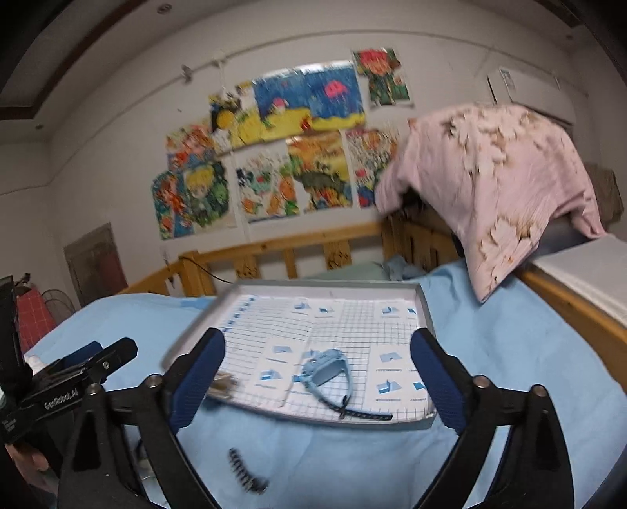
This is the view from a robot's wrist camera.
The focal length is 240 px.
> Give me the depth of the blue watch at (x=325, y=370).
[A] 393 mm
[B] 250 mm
B
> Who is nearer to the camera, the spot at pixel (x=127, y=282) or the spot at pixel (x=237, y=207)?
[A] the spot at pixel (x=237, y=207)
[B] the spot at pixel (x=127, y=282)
A
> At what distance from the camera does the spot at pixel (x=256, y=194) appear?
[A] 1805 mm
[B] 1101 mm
B
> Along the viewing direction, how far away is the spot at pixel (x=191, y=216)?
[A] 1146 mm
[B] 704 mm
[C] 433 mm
A
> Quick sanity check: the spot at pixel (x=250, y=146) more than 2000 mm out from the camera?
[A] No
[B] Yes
A
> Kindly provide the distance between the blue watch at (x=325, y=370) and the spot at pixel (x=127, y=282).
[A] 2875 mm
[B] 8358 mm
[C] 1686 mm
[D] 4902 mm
C
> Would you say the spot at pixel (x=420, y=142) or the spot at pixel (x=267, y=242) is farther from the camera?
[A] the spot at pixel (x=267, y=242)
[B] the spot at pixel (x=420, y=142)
A
